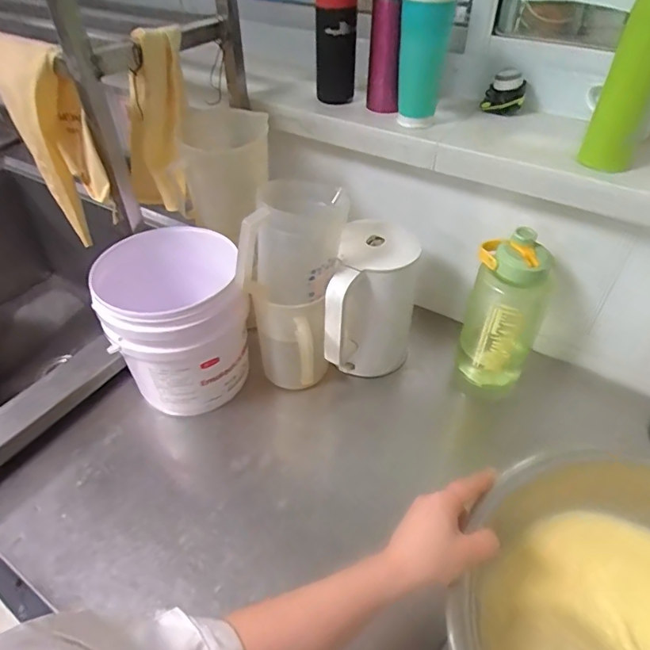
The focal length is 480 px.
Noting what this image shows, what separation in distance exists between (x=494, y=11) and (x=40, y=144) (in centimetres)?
73.6

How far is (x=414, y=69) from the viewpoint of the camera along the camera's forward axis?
73.6cm

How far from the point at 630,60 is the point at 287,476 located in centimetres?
69.8

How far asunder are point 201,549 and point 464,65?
87.5 centimetres

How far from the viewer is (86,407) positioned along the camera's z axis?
789mm

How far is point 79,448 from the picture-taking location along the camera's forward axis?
746 mm

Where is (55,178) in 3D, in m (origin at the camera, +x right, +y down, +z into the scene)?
(-0.418, -0.227, 0.751)

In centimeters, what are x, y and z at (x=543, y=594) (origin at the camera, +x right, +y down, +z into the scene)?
(23.3, 28.7, 51.5)

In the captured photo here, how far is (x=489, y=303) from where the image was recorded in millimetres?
728

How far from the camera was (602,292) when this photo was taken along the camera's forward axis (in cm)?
76.8

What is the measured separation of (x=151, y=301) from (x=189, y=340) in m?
0.11

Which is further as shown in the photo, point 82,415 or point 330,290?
point 82,415

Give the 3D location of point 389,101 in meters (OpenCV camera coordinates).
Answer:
(0.109, -0.378, 0.816)

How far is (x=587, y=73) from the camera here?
773 mm

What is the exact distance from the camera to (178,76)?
2.456 ft

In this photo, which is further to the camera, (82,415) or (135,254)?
(82,415)

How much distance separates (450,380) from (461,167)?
15.71 inches

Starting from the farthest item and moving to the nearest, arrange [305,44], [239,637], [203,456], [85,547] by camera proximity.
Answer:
[305,44] → [203,456] → [85,547] → [239,637]

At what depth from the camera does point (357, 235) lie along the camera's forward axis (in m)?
0.75

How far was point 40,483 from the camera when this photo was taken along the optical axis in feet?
2.29

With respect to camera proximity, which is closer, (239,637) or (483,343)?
(239,637)

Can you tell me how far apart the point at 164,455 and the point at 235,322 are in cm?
23.3

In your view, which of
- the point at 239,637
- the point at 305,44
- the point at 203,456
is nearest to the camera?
the point at 239,637
